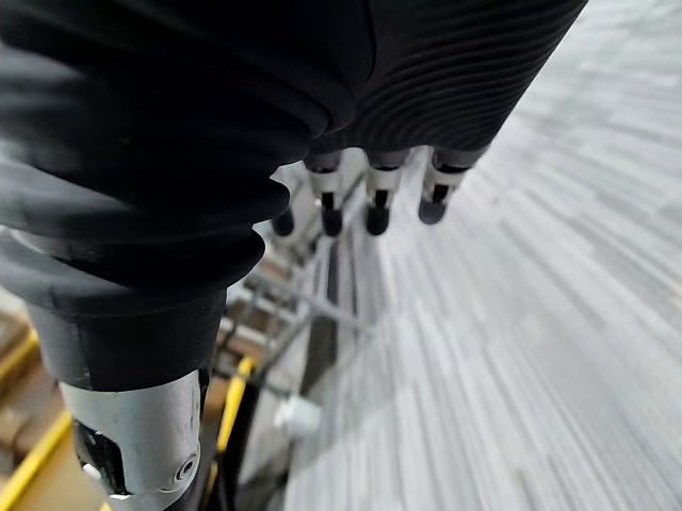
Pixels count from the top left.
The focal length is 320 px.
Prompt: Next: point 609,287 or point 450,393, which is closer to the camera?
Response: Point 609,287

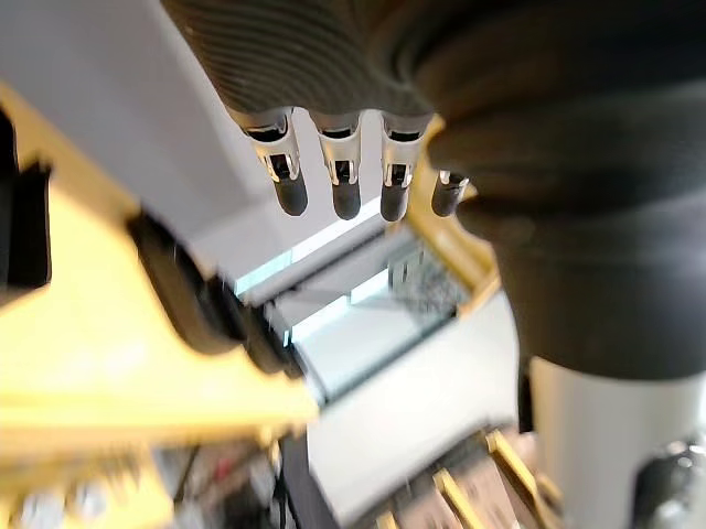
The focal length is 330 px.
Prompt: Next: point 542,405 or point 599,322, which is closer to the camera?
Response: Point 599,322

